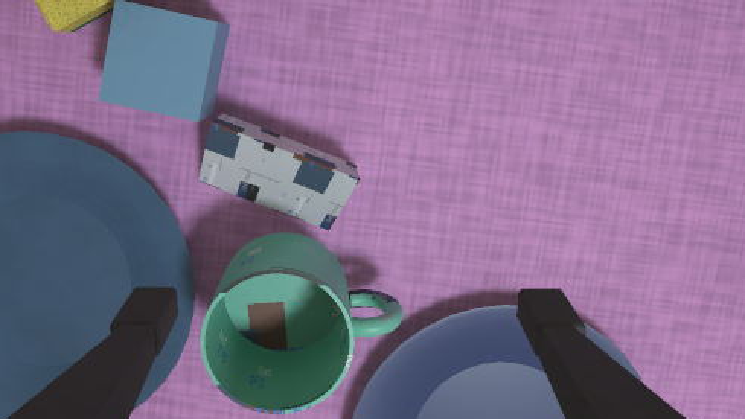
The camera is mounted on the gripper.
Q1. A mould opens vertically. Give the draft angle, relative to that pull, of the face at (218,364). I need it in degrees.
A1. 1

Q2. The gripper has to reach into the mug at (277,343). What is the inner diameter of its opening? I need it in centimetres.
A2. 7

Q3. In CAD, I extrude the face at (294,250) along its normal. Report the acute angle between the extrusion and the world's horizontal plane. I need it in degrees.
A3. 0

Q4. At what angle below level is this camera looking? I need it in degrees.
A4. 77

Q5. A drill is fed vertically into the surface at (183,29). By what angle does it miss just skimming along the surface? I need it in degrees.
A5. 90

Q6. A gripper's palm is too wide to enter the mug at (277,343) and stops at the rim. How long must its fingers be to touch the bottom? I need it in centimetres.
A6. 7

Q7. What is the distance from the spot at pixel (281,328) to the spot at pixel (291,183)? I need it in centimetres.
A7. 10

